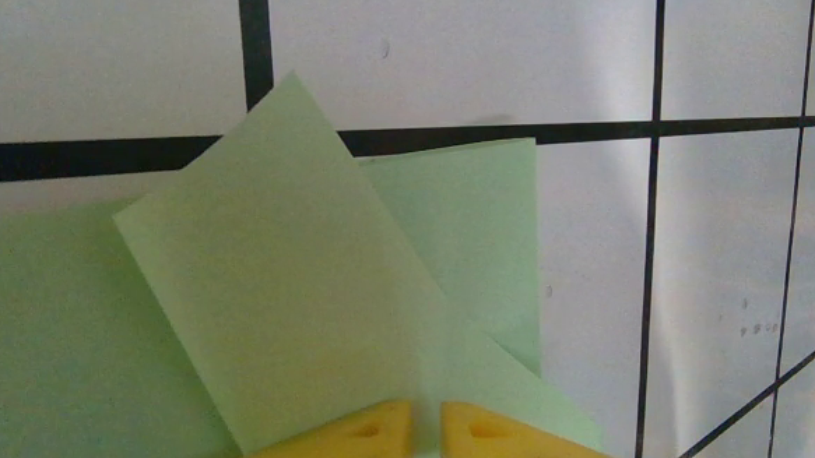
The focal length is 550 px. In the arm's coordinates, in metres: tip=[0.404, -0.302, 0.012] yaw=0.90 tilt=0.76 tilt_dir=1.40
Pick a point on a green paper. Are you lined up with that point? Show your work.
Green paper: at (95, 418)
Where the gripper would land if lowered vertically: (417, 424)
Gap right in the picture: about -0.047 m
Gap up in the picture: about 0.015 m
Picture right, in the arm's axes = (cos(yaw), sin(yaw)) = (cos(0.90), sin(0.90)) = (0.622, 0.783)
Picture up, in the arm's axes = (-sin(yaw), cos(yaw)) = (-0.783, 0.622)
Move = gap right * picture right + gap up * picture up = -0.047 * (0.622, 0.783) + 0.015 * (-0.783, 0.622) = (-0.041, -0.027) m
Target = tip + move = (0.404, -0.302) + (-0.041, -0.027) = (0.363, -0.329) m
Length of the move = sqrt((-0.041)^2 + (-0.027)^2) = 0.049 m
Lined up (within 0.02 m)? 0.049 >= 0.02, so no
